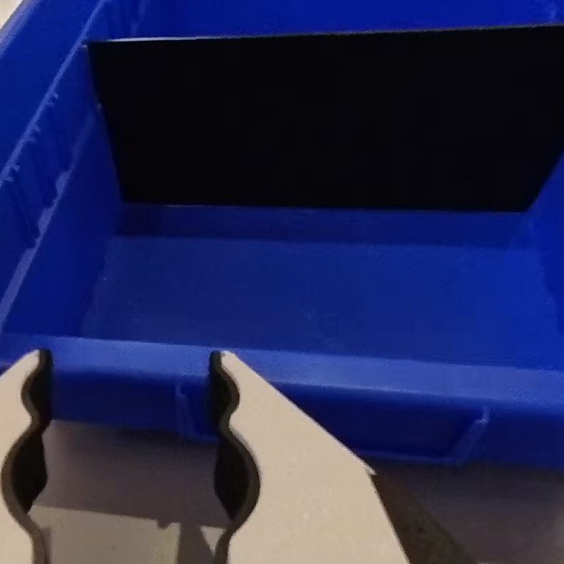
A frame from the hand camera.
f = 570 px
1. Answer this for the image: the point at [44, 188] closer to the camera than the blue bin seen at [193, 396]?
Nope
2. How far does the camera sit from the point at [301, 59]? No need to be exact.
Maybe 25 centimeters.
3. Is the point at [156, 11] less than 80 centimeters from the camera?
Yep
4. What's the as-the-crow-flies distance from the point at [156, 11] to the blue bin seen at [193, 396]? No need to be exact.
Roughly 27 centimeters.
